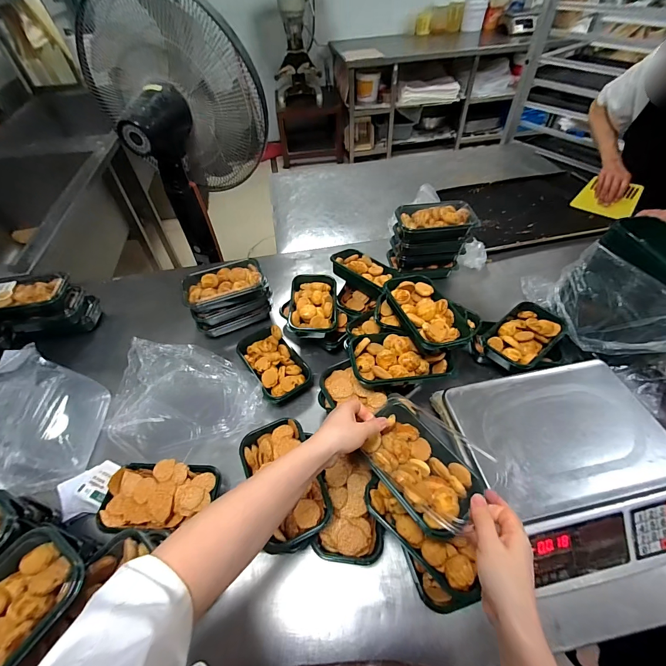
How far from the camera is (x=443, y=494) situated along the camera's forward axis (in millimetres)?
458

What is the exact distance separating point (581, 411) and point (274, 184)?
1.31 metres

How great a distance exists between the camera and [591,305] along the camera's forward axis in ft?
2.20

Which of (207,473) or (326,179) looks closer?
(207,473)

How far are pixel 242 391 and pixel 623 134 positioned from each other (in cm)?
142.3

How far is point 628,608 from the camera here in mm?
478

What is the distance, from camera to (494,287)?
36.56 inches

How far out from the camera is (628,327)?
0.62 m

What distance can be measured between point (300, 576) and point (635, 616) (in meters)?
0.49

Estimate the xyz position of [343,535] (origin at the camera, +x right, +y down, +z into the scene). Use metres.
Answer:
(0.016, 0.314, 0.516)

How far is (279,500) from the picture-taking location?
369 millimetres

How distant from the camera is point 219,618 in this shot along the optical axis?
0.48 meters

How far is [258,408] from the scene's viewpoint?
26.63 inches

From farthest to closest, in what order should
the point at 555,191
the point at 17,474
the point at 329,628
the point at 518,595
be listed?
the point at 555,191
the point at 17,474
the point at 329,628
the point at 518,595

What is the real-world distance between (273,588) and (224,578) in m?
0.26

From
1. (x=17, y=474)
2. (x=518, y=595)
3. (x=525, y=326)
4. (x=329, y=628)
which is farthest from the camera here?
(x=525, y=326)

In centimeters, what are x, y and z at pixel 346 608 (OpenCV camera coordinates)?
(2.0, 41.2, 49.7)

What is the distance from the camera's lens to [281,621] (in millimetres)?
491

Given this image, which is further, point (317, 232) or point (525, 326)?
point (317, 232)

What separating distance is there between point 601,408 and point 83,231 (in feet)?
3.86

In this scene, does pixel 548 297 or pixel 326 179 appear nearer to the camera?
pixel 548 297

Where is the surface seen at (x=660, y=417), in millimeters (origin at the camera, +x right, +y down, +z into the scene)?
(656, 169, 665)

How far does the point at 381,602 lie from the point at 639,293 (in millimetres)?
671
